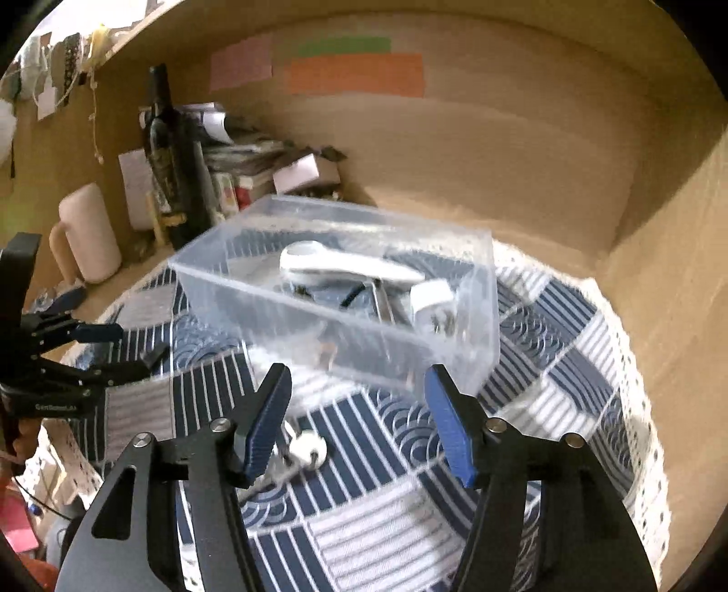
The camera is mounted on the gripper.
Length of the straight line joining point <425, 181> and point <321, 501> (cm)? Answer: Around 38.5 cm
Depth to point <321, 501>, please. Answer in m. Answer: Around 0.138 m
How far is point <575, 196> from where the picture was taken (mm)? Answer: Around 275 mm
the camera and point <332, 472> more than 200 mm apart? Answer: No
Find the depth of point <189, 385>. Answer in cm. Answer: Around 19.5 cm
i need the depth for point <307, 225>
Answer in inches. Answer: Around 13.3 in
